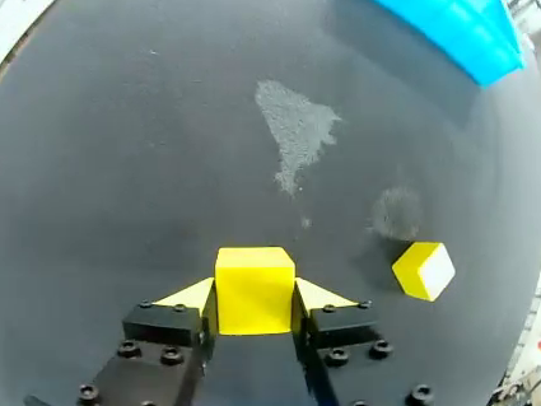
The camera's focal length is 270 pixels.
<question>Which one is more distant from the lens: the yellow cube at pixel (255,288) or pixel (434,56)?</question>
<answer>pixel (434,56)</answer>
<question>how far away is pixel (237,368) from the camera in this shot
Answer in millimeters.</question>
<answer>150 mm</answer>
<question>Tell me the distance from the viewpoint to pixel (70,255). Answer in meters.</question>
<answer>0.134 m</answer>
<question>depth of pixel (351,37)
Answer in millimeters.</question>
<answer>192 mm</answer>
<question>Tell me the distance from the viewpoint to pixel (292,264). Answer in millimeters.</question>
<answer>108 mm</answer>
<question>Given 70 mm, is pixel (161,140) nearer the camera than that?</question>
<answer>no</answer>
